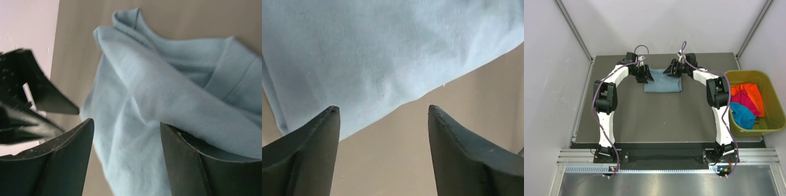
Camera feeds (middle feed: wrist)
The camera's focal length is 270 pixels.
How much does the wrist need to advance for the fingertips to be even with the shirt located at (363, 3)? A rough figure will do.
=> Roughly 6cm.
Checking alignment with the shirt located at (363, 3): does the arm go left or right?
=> left
